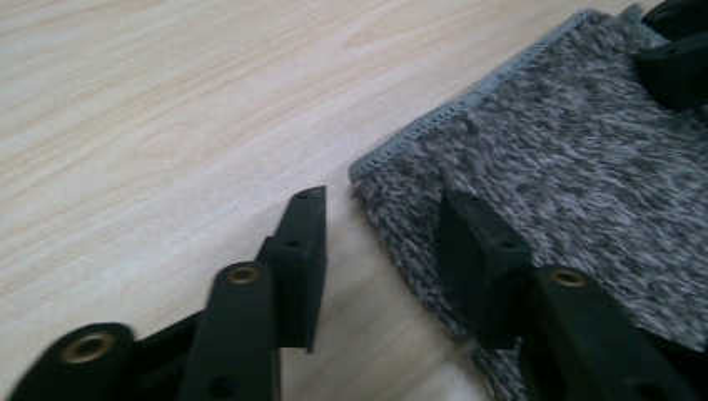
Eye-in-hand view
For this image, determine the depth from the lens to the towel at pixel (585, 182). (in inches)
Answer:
4.1 inches
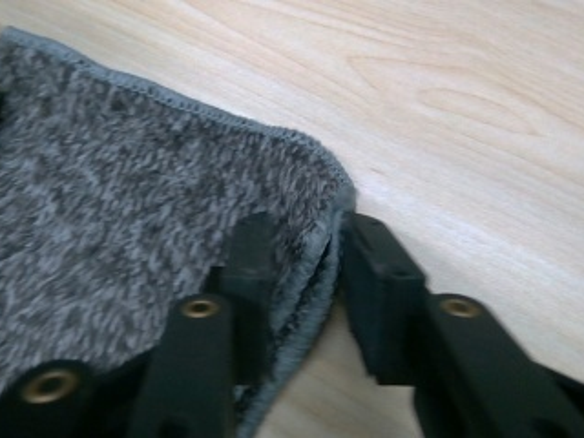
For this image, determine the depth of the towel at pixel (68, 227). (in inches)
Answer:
3.8 inches
